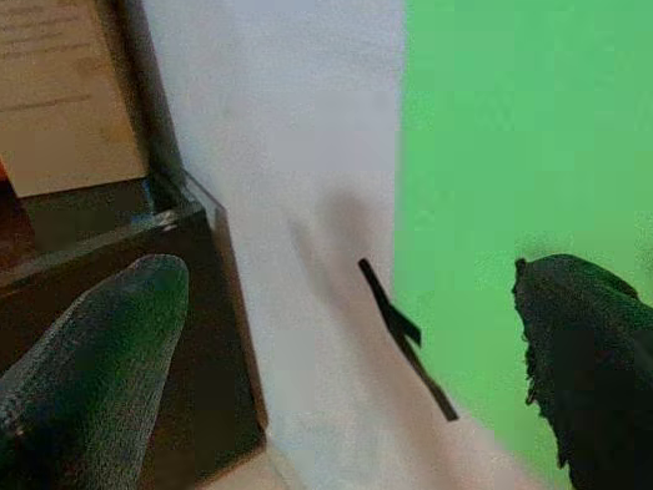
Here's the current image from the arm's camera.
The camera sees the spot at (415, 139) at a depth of two hundred forty-nine millimetres.
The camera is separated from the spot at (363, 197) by three hundred sixteen millimetres.
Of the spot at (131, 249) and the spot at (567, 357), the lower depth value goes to the spot at (567, 357).
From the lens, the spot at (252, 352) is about seven hundred seventy-one millimetres away.
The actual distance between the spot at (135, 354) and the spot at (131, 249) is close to five hundred thirty millimetres.
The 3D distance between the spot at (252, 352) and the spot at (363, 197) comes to five hundred twelve millimetres.
